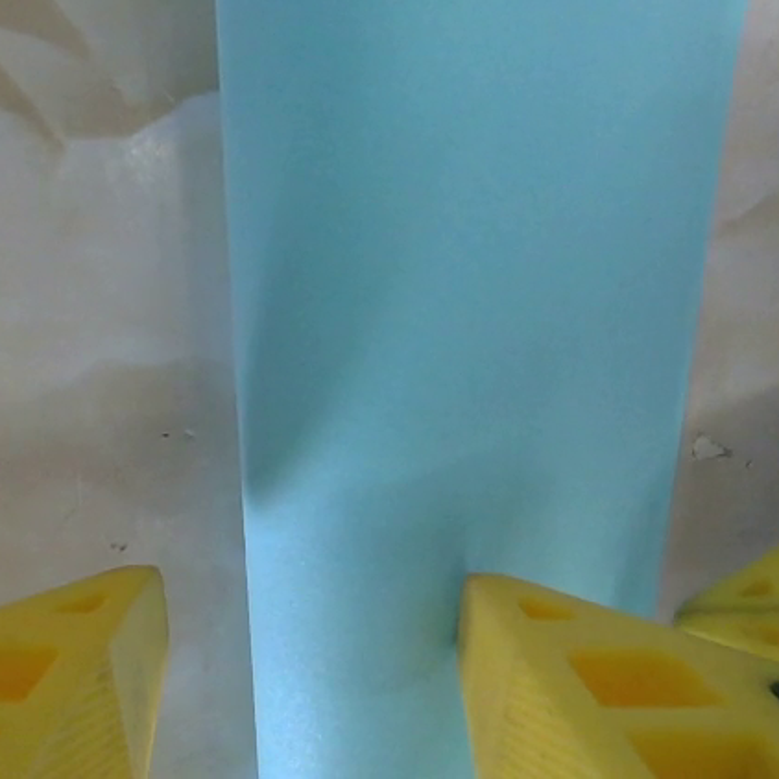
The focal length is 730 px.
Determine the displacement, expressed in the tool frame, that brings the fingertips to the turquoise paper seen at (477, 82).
Right by 21 millimetres / up by 61 millimetres / forward by 30 millimetres
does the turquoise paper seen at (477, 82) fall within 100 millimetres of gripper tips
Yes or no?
Yes
